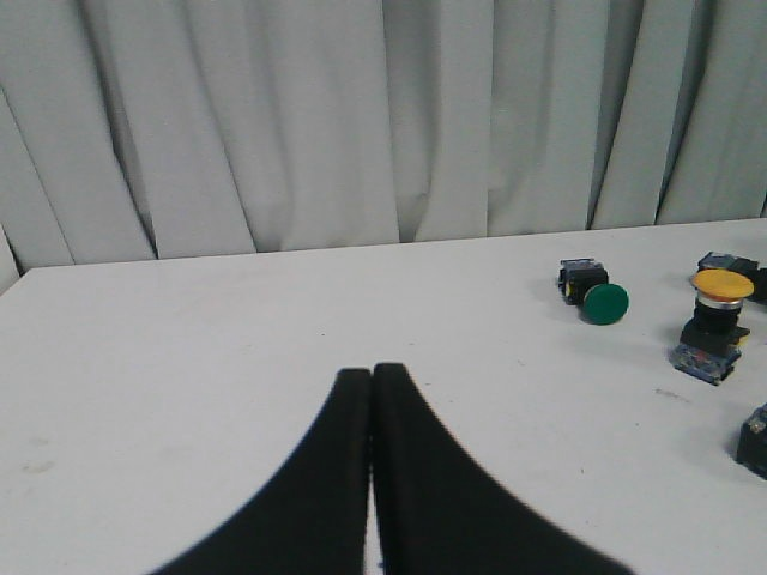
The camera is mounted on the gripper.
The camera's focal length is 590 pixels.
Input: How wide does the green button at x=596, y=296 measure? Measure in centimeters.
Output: 3.8 centimetres
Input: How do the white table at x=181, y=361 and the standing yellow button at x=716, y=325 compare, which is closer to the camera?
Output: the standing yellow button
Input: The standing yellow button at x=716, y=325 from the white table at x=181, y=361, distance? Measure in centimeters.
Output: 44.1 centimetres
